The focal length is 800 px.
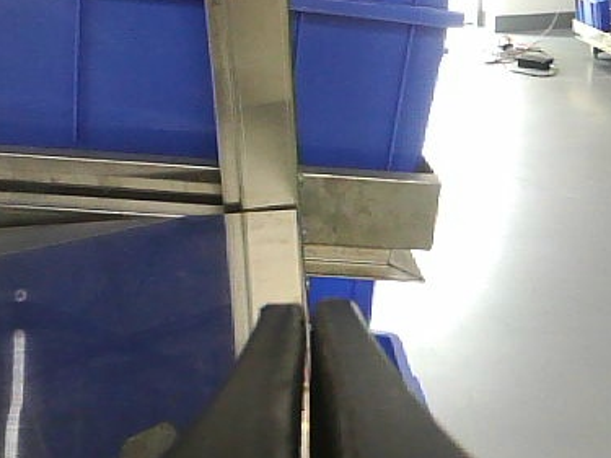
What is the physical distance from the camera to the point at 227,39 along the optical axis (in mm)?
619

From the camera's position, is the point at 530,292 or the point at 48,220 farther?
the point at 530,292

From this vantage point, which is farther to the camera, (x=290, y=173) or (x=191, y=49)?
(x=191, y=49)

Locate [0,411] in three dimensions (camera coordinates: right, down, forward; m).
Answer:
(-0.160, 0.096, 0.440)

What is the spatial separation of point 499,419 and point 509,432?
0.043 m

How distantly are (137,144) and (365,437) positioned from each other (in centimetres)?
69.0

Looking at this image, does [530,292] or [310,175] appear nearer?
[310,175]

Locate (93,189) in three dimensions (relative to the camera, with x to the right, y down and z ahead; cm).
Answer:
(-18.5, -3.4, 71.1)

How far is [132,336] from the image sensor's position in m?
0.501

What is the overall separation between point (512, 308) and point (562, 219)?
59.5 centimetres

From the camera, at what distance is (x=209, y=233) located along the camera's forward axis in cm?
63.1

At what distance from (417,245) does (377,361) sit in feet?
2.156

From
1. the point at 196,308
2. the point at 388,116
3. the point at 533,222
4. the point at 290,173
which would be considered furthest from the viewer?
the point at 533,222

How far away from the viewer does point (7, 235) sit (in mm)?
650

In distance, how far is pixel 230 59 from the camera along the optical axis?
0.625 m

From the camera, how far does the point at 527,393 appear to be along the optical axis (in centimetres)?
177.9

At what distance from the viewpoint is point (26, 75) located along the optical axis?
2.354 ft

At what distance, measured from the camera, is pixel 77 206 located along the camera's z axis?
0.676m

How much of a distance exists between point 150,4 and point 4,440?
1.340 ft

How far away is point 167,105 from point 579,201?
220.9 centimetres

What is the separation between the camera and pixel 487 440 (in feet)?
5.419

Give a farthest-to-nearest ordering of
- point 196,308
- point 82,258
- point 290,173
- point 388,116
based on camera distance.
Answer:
point 388,116 > point 290,173 > point 82,258 > point 196,308

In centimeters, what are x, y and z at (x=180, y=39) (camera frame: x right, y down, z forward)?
(-11.1, -16.7, 70.8)
